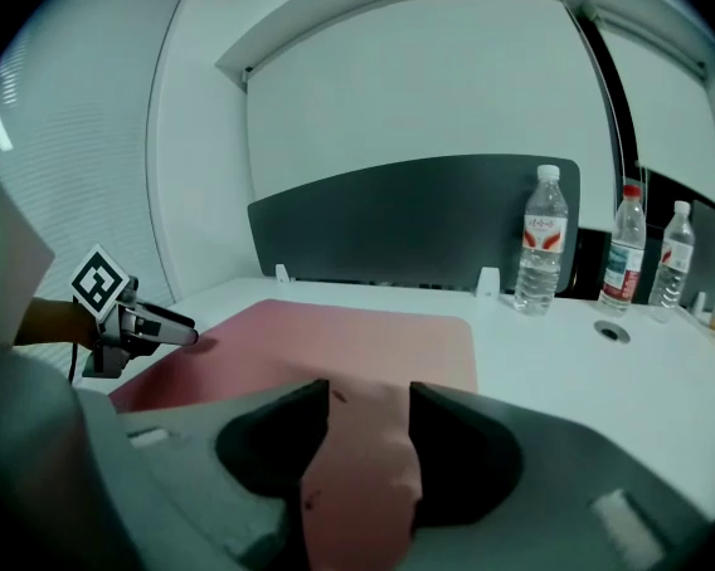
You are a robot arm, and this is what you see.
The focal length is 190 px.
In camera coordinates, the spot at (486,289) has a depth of 31.1cm.
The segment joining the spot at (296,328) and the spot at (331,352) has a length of 9.5cm.
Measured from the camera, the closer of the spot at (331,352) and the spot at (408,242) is the spot at (331,352).
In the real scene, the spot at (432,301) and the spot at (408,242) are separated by 12.3cm, point to point.
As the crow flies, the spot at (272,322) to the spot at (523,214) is 47.7cm.
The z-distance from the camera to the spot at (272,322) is 33.3cm.
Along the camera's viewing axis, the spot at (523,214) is 24.3cm out.
